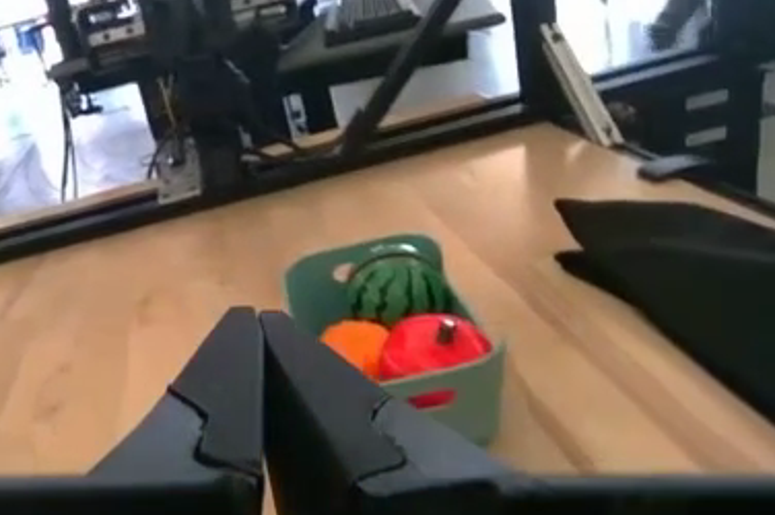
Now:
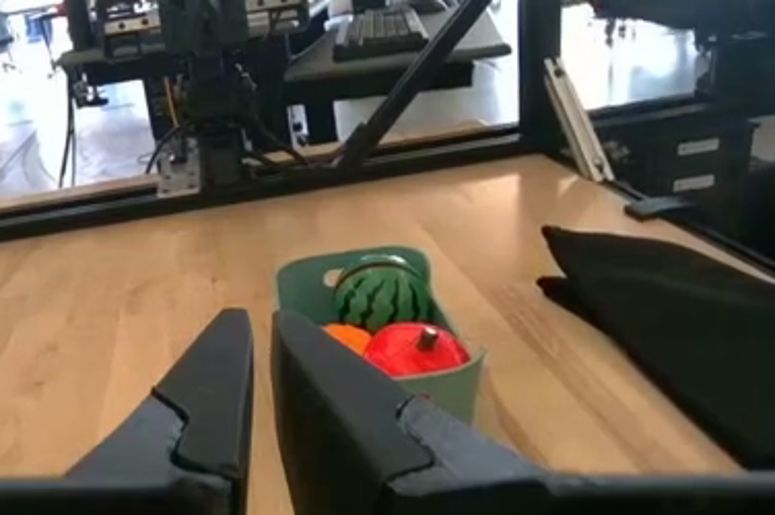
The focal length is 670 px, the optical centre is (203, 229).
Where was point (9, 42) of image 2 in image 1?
[1, 56]
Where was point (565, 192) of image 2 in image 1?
[574, 160]
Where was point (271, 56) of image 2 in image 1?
[261, 49]
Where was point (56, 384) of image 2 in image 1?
[71, 406]
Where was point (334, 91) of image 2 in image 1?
[329, 77]
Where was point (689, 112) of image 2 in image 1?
[694, 64]
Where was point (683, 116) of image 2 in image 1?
[688, 69]
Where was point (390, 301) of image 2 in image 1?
[404, 293]
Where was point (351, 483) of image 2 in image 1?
on the gripper
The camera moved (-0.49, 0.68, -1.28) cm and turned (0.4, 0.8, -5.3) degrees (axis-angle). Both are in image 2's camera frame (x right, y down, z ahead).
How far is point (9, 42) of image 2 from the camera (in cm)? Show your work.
Same point in image 1: (1, 56)
Lens distortion: small
Without the rotation = (1, 56) rotated by (-0.4, -0.8, 5.3) degrees = (8, 42)
Parallax in x = 8 - 9 = -1 px, too small to triangulate
Depth ~ 442.2 cm
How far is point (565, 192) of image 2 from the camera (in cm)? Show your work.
Same point in image 1: (574, 160)
Lens distortion: small
Without the rotation = (574, 160) rotated by (-0.4, -0.8, 5.3) degrees = (566, 199)
Parallax in y = 199 - 192 = 7 px, too small to triangulate
Depth ~ 62.2 cm
